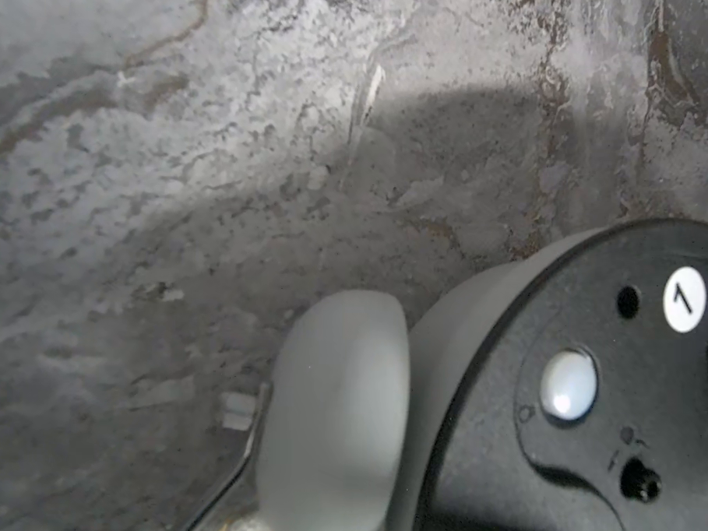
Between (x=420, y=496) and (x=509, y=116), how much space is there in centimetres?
10.2

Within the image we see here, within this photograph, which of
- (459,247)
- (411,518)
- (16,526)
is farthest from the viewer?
(459,247)

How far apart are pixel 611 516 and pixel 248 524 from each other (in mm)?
81

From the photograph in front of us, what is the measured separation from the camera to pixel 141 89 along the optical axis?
121 millimetres

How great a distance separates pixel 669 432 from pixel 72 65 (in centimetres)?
13.7

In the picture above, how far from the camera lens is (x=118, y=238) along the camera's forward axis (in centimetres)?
11.9

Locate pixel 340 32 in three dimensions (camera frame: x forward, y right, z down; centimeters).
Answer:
(13.1, -0.1, -5.1)

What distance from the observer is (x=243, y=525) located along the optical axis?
124 mm

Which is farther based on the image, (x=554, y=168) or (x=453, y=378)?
(x=554, y=168)

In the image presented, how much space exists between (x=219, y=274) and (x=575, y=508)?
0.087 m

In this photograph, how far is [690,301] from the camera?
0.101 metres

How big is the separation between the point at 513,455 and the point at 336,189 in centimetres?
7.2

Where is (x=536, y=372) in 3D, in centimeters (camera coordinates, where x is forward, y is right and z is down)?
(8.9, 3.3, 1.8)

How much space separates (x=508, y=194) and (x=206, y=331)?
0.274 feet

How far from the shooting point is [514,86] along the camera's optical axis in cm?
14.4

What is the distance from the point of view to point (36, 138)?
11.6 centimetres

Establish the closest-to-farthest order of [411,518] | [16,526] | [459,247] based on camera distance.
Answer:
[411,518]
[16,526]
[459,247]

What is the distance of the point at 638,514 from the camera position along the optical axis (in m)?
0.093

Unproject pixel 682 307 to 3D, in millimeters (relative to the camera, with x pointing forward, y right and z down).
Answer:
(101, 71, 8)

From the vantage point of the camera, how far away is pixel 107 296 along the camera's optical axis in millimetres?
118

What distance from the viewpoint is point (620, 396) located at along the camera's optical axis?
3.72 inches

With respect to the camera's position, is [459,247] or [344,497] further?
[459,247]

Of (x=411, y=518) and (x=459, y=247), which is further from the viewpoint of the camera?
(x=459, y=247)
